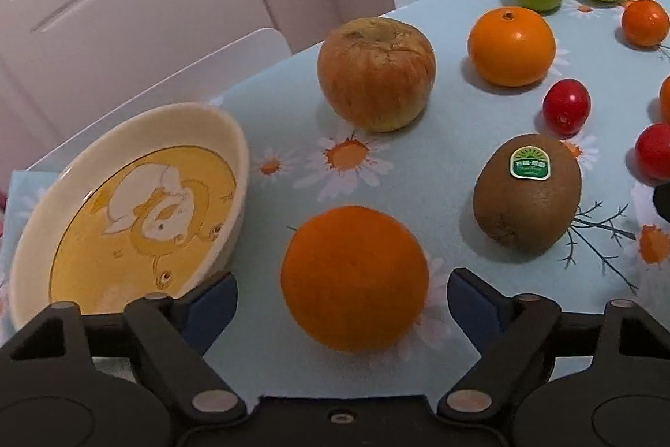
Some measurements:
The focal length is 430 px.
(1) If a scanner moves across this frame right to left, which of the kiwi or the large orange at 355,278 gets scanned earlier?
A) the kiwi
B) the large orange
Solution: A) the kiwi
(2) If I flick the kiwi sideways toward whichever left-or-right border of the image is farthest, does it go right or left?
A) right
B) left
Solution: B) left
